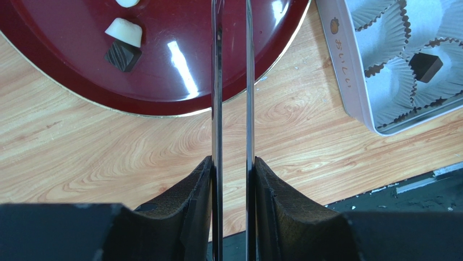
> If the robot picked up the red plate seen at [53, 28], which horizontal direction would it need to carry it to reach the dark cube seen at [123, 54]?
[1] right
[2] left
[1]
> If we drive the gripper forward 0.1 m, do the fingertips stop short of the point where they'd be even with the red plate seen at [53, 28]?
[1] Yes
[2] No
[1]
